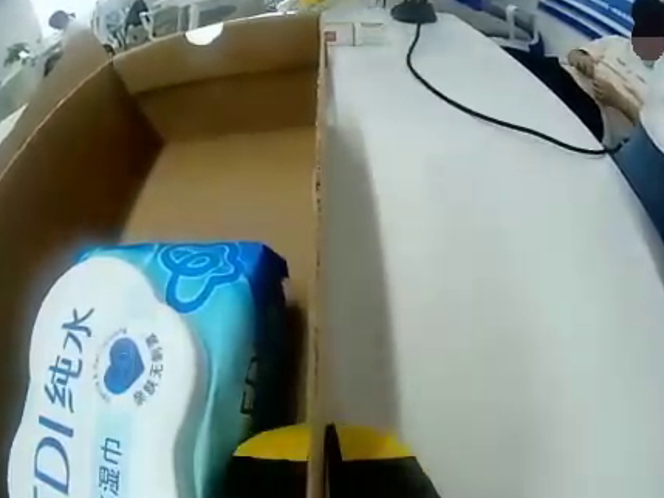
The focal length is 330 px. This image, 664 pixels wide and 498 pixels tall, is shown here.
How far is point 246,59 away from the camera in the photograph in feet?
0.61

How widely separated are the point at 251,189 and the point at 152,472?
0.16m

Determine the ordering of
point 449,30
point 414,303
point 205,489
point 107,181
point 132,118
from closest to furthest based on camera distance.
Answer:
point 205,489 < point 414,303 < point 107,181 < point 132,118 < point 449,30

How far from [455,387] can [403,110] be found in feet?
0.71

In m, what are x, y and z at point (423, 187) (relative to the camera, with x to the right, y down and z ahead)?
(0.056, -0.038, 0.194)

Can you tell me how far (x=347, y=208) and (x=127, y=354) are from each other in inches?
5.48

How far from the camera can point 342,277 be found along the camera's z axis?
0.16 m

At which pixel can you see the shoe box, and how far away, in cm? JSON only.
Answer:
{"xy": [113, 200], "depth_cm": 18.3}

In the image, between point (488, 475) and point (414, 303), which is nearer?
point (488, 475)

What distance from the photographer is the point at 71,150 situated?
0.14 m

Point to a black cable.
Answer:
(480, 116)

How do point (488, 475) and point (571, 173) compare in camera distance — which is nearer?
point (488, 475)

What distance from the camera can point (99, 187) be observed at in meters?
0.17

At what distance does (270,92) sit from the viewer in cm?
20.7

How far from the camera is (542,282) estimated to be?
0.15 meters

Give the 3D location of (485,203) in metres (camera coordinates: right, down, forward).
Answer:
(0.095, -0.030, 0.187)

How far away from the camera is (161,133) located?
224mm

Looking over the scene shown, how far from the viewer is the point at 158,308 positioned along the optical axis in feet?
0.27

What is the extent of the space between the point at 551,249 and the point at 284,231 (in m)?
0.16

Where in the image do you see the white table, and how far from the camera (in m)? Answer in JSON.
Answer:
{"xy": [500, 339], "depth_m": 0.136}
